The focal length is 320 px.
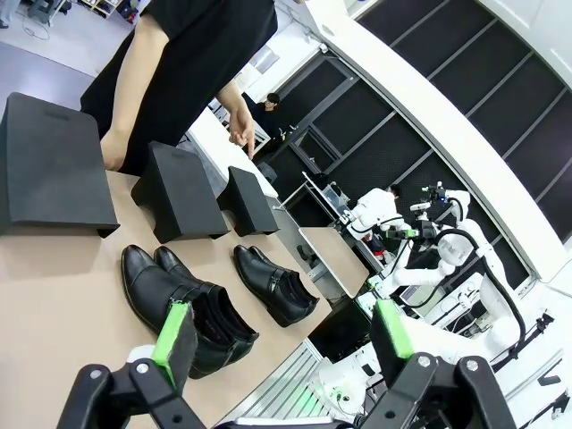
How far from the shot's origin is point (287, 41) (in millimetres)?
4655

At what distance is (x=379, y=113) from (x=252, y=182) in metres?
3.89

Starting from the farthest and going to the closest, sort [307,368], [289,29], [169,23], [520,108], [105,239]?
[289,29]
[520,108]
[307,368]
[169,23]
[105,239]

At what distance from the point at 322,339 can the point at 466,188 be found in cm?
315.0

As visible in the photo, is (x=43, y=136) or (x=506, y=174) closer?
(x=43, y=136)

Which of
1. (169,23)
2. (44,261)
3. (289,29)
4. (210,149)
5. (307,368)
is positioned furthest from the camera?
(289,29)

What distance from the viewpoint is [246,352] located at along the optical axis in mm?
544

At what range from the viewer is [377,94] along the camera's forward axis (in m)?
4.47

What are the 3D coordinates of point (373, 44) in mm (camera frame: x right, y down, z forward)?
(1304, -2606, 4225)

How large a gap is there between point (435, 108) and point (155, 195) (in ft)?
13.90

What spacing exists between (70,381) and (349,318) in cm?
193.5

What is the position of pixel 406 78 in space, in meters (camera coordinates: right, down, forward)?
(1.703, -1.993, 4.067)

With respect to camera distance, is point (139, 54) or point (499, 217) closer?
point (139, 54)

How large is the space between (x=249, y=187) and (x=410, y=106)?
12.275 ft

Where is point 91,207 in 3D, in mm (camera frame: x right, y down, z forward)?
(-319, -19, 468)

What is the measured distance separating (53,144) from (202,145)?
1.02 metres

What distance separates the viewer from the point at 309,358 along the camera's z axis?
3.638ft

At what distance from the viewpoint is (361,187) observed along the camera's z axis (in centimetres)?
461.9

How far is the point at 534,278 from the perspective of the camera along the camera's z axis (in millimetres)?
3360

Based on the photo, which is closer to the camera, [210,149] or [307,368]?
[307,368]

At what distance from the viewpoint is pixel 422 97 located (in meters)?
3.99

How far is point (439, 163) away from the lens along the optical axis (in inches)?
164.27

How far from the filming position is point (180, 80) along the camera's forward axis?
754 millimetres
